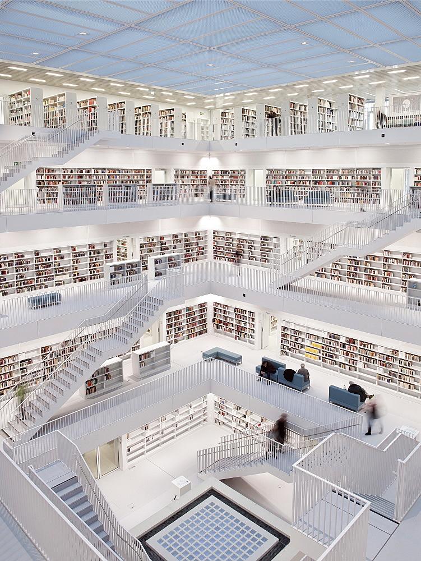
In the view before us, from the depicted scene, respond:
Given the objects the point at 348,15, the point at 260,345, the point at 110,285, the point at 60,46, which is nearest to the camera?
the point at 348,15

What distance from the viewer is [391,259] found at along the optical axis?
14.8 m

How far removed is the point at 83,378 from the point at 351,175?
10928mm

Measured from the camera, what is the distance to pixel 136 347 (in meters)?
17.0

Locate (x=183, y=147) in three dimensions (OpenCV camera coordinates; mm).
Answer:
(-1031, -5101, 17625)

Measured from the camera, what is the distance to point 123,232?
16.7 metres

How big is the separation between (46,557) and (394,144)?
45.3ft

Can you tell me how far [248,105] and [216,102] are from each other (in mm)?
1777

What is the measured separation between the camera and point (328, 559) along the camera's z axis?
529 centimetres

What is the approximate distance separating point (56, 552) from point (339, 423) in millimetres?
7616

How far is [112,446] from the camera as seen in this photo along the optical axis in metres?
13.4

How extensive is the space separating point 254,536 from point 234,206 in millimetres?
11078

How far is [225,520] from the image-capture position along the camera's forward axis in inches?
433

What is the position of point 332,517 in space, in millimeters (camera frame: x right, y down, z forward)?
(1789, 3483, 6766)

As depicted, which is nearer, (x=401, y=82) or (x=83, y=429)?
(x=83, y=429)

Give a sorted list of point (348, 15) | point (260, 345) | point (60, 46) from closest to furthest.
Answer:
point (348, 15) → point (60, 46) → point (260, 345)

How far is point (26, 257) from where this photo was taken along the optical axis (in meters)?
14.3

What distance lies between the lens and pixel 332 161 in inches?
639

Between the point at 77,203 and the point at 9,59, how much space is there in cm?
445

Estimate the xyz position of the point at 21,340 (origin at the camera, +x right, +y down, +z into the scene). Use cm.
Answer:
(-482, 152, 1174)

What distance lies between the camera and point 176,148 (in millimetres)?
17281

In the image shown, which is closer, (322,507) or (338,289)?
(322,507)

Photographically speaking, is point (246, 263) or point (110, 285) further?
point (246, 263)
